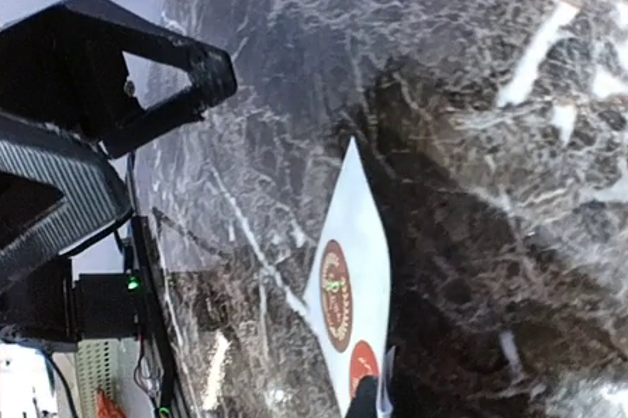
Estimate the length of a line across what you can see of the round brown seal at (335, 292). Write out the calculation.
Real size ≈ 3.3 cm
Opposite edges: (330, 241), (342, 350)
Apparent size = √((342 − 330)² + (350 − 241)²) = 110 px
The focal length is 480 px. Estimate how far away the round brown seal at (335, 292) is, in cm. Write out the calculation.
Distance from the camera = focal length × real size ÷ apparent size = 480 × 3.3 ÷ 110 = 14.4 cm
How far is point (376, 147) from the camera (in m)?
0.134
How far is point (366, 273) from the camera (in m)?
0.122
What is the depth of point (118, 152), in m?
0.160
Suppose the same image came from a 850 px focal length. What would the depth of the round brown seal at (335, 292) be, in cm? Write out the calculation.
Distance from the camera = focal length × real size ÷ apparent size = 850 × 3.3 ÷ 110 = 25.5 cm
